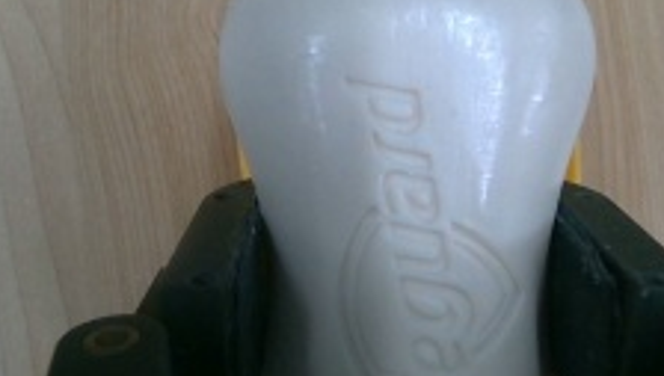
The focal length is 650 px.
white bottle (x, y) ... (404,211)
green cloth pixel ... No green cloth visible
camera range to the spot at pixel (363,13) ... 0.079 m
the spot at pixel (114,60) depth beyond the spot at pixel (372,223) ... 0.113 m
